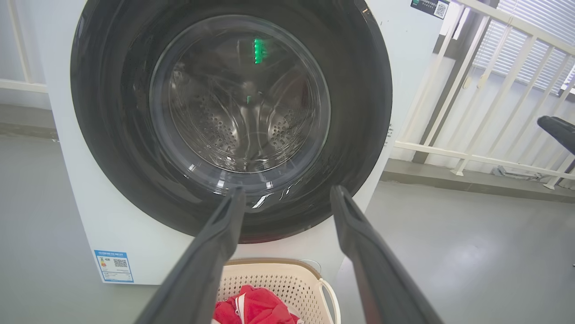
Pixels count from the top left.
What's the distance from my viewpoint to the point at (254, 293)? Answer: 0.448 m
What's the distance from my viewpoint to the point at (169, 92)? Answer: 0.360 m
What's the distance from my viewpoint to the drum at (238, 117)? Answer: 0.418 m
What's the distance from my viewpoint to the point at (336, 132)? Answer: 0.374 m
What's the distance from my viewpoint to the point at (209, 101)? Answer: 0.398 m
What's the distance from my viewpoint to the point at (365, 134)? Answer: 0.360 m
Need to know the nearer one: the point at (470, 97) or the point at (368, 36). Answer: the point at (368, 36)
